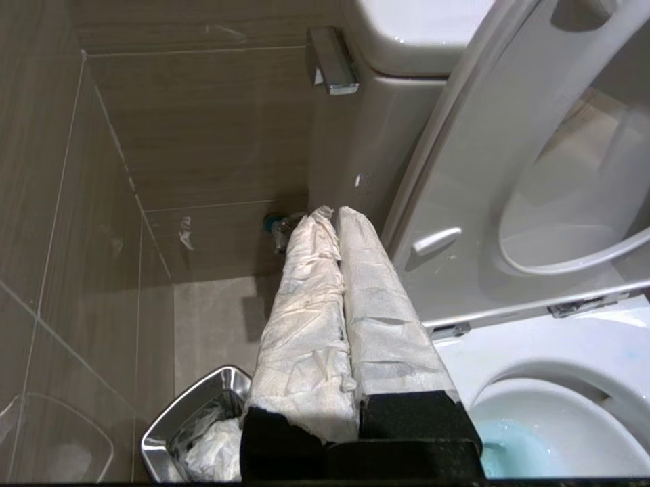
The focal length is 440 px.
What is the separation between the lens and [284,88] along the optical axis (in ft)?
2.196

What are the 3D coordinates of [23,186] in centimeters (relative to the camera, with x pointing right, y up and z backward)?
(-26.0, 4.9, -35.7)

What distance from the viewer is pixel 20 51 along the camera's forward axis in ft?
1.253

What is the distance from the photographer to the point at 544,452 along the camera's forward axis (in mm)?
645

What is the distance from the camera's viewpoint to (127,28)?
547 mm

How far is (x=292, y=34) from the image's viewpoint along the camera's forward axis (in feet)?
1.979

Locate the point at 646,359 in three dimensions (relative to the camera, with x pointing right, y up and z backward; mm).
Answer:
(406, -148, -582)

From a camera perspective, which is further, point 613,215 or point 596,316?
point 596,316

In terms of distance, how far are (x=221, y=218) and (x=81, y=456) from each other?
53.9 centimetres

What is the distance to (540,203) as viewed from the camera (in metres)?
0.470

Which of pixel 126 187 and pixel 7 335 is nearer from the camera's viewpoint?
pixel 7 335

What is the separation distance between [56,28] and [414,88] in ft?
1.364

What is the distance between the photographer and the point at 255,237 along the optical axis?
95.3cm

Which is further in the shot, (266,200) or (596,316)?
(266,200)

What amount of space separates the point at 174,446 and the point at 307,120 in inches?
21.15

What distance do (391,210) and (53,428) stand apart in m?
0.363

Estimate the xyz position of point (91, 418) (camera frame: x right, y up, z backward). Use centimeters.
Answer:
(-25.1, -18.8, -44.7)

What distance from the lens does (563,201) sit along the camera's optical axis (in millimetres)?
479

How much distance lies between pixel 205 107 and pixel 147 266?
12.81 inches

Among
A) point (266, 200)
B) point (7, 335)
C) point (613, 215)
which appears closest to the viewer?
point (7, 335)

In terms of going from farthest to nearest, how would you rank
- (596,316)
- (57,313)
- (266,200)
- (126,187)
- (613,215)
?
(266,200) → (126,187) → (596,316) → (613,215) → (57,313)

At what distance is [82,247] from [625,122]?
575 mm

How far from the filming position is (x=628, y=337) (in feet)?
1.958
